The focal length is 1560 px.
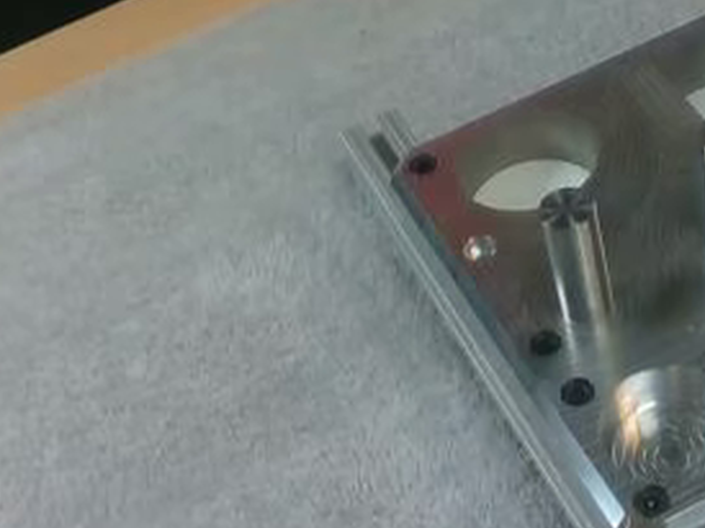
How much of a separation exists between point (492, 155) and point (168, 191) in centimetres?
16.2

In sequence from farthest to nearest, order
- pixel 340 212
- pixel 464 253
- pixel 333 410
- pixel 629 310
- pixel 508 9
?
1. pixel 508 9
2. pixel 340 212
3. pixel 333 410
4. pixel 464 253
5. pixel 629 310

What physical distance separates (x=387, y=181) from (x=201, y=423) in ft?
0.35

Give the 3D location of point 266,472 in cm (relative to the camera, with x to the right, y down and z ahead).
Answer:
(-2.9, 7.2, 54.4)

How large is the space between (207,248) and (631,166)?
0.610 ft

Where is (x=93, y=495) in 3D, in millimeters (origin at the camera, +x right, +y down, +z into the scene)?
(-88, 80, 556)

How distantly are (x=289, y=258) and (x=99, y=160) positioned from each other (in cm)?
11.2

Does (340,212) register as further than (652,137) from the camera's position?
Yes

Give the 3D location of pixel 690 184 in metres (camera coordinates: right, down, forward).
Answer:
(0.111, -0.026, 0.507)

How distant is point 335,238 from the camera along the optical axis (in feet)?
2.01

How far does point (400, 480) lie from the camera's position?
0.53 meters

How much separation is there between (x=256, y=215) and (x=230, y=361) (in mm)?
75

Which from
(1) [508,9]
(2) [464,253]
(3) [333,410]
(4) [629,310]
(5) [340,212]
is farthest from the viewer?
(1) [508,9]

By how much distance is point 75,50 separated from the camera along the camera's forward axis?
0.74m

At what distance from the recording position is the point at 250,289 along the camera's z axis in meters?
0.61

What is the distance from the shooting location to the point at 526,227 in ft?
1.68

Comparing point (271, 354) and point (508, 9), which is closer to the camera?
point (271, 354)

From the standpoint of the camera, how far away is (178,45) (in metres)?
0.72

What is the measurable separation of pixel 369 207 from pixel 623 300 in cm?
16.3

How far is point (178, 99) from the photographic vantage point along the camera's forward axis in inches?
27.33

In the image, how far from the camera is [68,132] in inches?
27.41

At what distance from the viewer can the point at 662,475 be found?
0.44 m

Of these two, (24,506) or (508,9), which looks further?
(508,9)
